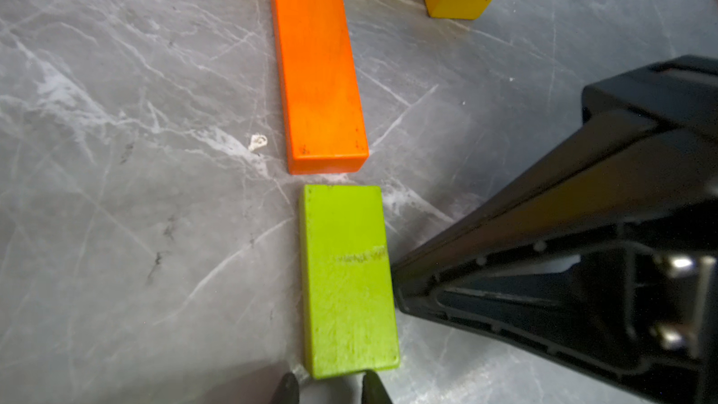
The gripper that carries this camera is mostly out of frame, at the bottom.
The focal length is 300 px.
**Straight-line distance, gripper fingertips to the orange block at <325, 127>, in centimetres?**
I estimate 8.3 centimetres.

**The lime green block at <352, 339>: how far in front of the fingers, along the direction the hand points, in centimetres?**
Looks like 0.7 centimetres.

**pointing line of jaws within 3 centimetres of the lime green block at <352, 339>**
Yes

